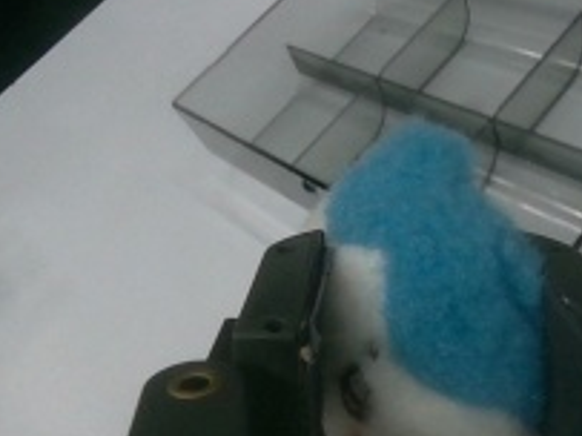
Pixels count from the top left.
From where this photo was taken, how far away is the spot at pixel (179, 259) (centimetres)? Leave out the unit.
28.3

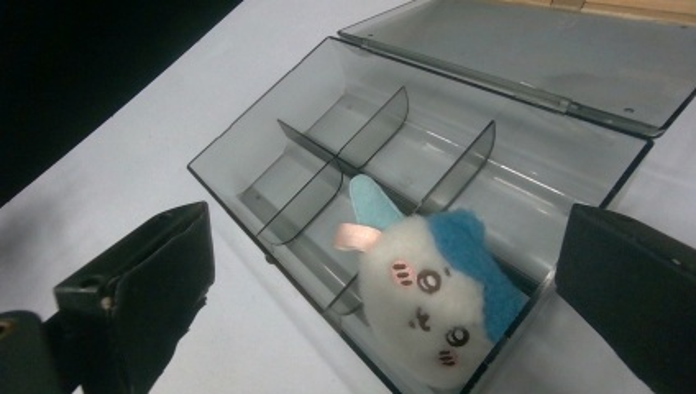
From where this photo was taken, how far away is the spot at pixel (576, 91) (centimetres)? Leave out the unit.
16.2

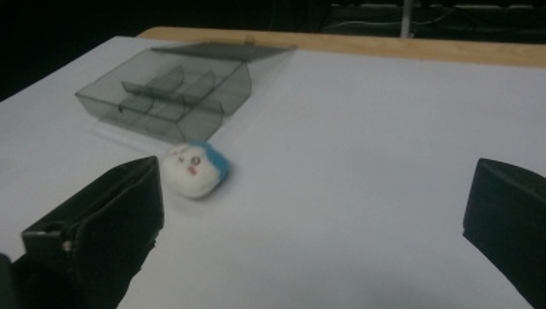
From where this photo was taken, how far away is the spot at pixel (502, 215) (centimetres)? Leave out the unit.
7.5

